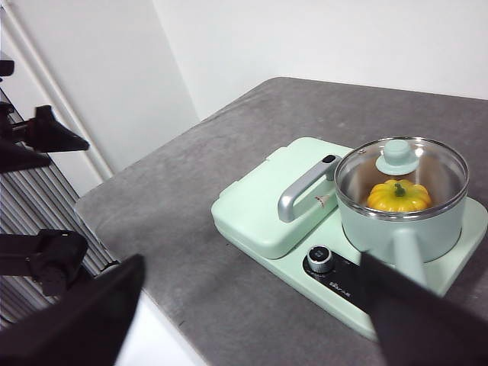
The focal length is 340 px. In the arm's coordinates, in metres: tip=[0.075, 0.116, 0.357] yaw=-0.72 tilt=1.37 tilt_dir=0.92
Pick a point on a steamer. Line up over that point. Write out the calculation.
Steamer: pixel (404, 222)
Spot straight below the gripper: below the picture
Offset right in the picture ≈ 0.121 m
Offset up in the picture ≈ 0.220 m
Picture right, in the arm's axes = (cos(yaw), sin(yaw)) = (cos(-0.72), sin(-0.72)) = (0.752, -0.659)
Picture up, in the arm's axes = (-sin(yaw), cos(yaw)) = (0.659, 0.752)
Move = offset right × picture right + offset up × picture up = 0.121 × (0.752, -0.659) + 0.220 × (0.659, 0.752) = (0.236, 0.086) m
New position = tip + move = (0.075, 0.116) + (0.236, 0.086) = (0.311, 0.202) m
Distance to move = √(0.236² + 0.086²) = 0.251 m
Lined up to begin with (within 0.02 m)? 0.251 ≥ 0.02, so no
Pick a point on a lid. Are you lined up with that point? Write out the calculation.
Lid: pixel (401, 164)
Spot straight below the gripper: below the picture
Offset right in the picture ≈ 0.142 m
Offset up in the picture ≈ 0.281 m
Picture right, in the arm's axes = (cos(yaw), sin(yaw)) = (cos(-0.72), sin(-0.72)) = (0.752, -0.659)
Picture up, in the arm's axes = (-sin(yaw), cos(yaw)) = (0.659, 0.752)
Move = offset right × picture right + offset up × picture up = 0.142 × (0.752, -0.659) + 0.281 × (0.659, 0.752) = (0.292, 0.118) m
New position = tip + move = (0.075, 0.116) + (0.292, 0.118) = (0.367, 0.234) m
Distance to move = √(0.292² + 0.118²) = 0.315 m
Lined up (within 0.02 m)? 0.315 ≥ 0.02, so no
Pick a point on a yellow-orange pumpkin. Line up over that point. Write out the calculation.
Yellow-orange pumpkin: pixel (399, 197)
Spot straight below the gripper: below the picture
Offset right in the picture ≈ 0.139 m
Offset up in the picture ≈ 0.286 m
Picture right, in the arm's axes = (cos(yaw), sin(yaw)) = (cos(-0.72), sin(-0.72)) = (0.752, -0.659)
Picture up, in the arm's axes = (-sin(yaw), cos(yaw)) = (0.659, 0.752)
Move = offset right × picture right + offset up × picture up = 0.139 × (0.752, -0.659) + 0.286 × (0.659, 0.752) = (0.293, 0.123) m
New position = tip + move = (0.075, 0.116) + (0.293, 0.123) = (0.368, 0.239) m
Distance to move = √(0.293² + 0.123²) = 0.318 m
Lined up to begin with (within 0.02 m)? 0.318 ≥ 0.02, so no
